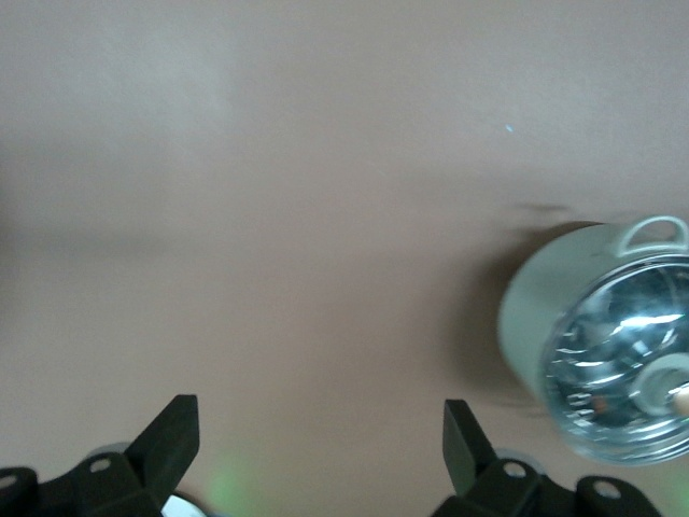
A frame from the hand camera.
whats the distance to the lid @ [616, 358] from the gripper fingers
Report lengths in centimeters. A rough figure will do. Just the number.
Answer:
44
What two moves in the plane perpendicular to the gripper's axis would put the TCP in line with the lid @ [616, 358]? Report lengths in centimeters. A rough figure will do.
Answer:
right 31 and down 7
